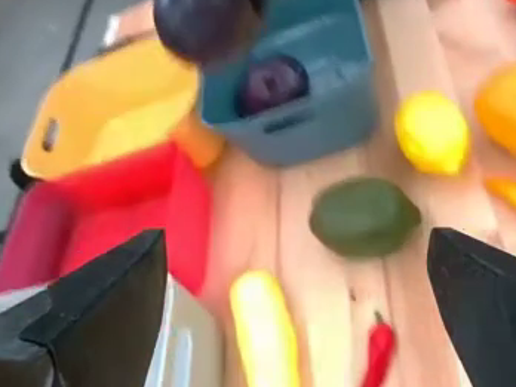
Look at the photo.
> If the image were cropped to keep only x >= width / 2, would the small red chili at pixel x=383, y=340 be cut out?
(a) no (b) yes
a
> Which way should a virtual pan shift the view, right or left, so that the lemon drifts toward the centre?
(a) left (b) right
b
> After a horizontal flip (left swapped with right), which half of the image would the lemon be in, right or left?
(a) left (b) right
a
